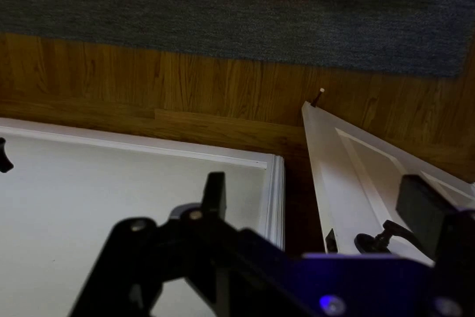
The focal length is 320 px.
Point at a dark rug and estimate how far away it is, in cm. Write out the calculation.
Position in the image: (405, 36)
Opposite edges: (61, 38), (472, 38)
Size in pixels = 472 - 61 = 411 px
Real size ~ 171.4 cm
Depth = focal length * real size / size in pixels = 320 * 171.4 / 411 = 133.5 cm
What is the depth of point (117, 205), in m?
0.999
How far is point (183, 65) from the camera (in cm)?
141.3
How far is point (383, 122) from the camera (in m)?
1.461
